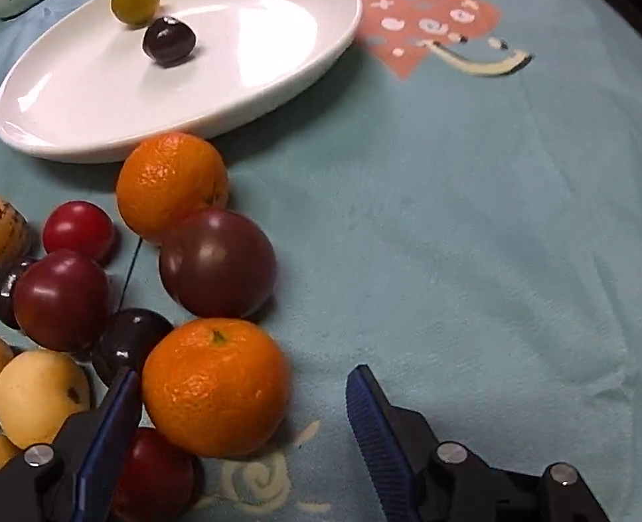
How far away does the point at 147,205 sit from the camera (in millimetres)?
140

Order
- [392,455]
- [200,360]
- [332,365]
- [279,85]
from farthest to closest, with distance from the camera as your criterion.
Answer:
[279,85] > [332,365] > [200,360] > [392,455]

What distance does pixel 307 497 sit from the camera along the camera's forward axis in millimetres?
115

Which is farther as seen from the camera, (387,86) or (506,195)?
(387,86)

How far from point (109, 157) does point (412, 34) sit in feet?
0.69

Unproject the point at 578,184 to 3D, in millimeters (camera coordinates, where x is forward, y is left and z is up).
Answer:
(172, -131, 37)

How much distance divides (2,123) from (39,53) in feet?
0.35

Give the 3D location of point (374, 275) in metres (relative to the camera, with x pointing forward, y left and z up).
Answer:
(0.155, -0.020, -0.006)

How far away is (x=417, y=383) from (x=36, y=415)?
0.420ft

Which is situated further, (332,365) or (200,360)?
(332,365)

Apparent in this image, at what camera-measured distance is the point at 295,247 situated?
16.4 centimetres

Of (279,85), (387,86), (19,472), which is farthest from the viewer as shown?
(387,86)

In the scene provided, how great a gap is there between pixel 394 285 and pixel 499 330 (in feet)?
0.14

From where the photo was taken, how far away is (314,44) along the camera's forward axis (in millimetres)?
228

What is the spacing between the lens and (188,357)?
0.11m

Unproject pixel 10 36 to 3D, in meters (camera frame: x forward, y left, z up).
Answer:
(0.344, 0.371, 0.294)

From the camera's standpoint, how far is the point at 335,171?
184 millimetres

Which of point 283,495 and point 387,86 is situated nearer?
point 283,495

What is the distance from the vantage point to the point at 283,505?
0.371 feet

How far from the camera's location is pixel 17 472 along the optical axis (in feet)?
0.18

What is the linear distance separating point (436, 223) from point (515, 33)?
19.6cm

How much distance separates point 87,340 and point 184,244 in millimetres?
53

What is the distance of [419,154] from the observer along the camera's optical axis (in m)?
0.19
